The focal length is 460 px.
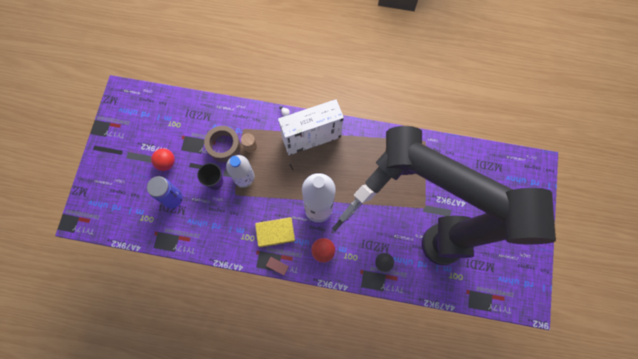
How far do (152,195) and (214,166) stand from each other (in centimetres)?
20.3

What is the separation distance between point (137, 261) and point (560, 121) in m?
2.259

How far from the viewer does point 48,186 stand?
233.7 cm

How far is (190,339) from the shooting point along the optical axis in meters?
2.140

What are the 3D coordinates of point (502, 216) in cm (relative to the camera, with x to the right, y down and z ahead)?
(38.9, 7.8, 98.6)

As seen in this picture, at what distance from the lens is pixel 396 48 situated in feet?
8.376

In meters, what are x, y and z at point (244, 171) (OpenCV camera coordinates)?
(-0.216, -0.024, 1.350)

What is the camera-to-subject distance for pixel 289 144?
1.403m

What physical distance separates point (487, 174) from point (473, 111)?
1067 mm

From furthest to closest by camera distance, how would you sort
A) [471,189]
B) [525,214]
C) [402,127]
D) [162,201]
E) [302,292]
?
[302,292], [162,201], [402,127], [471,189], [525,214]

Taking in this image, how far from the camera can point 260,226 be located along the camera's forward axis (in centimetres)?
140.8

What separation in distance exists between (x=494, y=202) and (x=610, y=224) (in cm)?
168.3

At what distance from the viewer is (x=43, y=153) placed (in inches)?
93.84

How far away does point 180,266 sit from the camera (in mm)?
2230

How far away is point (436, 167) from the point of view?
3.596 feet

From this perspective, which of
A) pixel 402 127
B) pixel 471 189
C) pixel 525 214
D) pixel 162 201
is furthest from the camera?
pixel 162 201

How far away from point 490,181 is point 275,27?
6.188 ft

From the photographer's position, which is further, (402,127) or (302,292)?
(302,292)

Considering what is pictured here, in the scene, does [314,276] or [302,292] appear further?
[302,292]

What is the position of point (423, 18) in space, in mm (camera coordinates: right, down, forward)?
(585, -904, 2605)

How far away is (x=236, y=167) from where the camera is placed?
132.9cm

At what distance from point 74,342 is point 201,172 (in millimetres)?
1305
